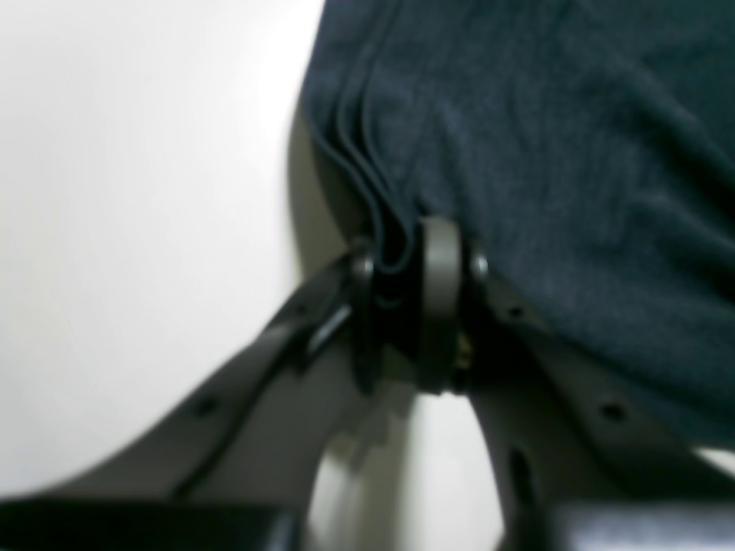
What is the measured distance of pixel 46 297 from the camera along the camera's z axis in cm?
11.8

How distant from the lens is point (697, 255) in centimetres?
13.7

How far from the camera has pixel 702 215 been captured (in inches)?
5.58

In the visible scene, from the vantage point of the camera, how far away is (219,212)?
5.01 inches

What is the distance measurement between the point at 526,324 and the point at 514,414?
1.7 centimetres

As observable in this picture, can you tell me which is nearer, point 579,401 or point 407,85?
point 579,401

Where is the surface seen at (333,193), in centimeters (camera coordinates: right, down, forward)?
(-1.0, -2.5, 13.1)

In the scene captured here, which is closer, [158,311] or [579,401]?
[579,401]

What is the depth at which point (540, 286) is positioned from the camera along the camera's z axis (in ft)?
0.425

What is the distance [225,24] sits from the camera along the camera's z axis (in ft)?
0.422

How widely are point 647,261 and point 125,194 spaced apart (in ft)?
0.549

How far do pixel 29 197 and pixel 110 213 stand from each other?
0.063ft

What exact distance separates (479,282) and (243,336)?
0.236 feet

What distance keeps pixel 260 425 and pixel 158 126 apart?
0.100 m

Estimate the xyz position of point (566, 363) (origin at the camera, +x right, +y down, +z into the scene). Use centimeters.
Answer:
(3.3, 1.5, 6.6)

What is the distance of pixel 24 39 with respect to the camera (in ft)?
0.393

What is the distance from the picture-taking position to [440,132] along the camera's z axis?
128 millimetres

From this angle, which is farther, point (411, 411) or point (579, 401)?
point (411, 411)

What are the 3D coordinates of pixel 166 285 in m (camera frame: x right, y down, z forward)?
(-0.056, 0.003, 0.123)

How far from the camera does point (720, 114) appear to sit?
14.6 cm

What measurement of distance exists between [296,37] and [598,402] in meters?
0.133
